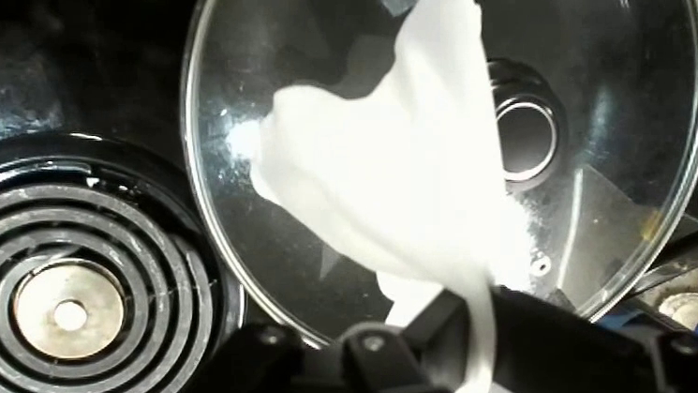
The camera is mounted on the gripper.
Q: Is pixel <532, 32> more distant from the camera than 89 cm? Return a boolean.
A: false
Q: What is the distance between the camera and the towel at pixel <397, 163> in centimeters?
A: 15.9
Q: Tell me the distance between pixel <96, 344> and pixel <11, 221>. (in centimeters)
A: 8.0
